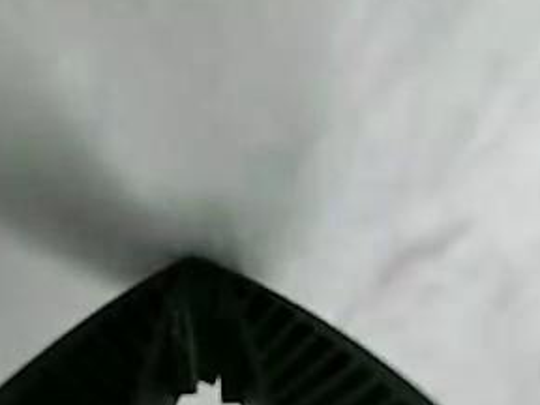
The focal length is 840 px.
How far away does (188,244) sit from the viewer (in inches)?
5.89

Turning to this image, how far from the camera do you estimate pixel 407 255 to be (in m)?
0.155

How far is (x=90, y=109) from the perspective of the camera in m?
0.131

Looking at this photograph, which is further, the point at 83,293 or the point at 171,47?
the point at 83,293

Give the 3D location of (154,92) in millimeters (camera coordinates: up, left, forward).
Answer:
(17, 18, 130)

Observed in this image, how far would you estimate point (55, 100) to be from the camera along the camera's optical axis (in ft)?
0.425

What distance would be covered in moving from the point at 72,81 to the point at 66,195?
0.075 feet

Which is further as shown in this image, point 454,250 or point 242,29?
point 454,250

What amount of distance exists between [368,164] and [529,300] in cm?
4.8

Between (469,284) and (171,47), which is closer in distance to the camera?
(171,47)

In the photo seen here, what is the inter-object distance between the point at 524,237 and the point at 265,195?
4.8cm

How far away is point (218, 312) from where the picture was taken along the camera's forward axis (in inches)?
5.06

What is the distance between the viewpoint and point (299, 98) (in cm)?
13.2

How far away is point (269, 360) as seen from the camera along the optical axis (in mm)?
114

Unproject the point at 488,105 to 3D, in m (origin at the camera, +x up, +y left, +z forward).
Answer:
(0.015, -0.035, 0.135)

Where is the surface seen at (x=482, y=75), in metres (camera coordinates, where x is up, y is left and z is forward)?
(0.020, -0.033, 0.131)

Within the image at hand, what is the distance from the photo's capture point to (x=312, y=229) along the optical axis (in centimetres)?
14.9

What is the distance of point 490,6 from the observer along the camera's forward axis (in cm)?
12.4

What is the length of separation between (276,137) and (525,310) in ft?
0.211

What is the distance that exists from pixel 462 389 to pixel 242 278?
6.5 cm

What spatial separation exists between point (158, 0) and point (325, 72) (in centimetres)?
2.8
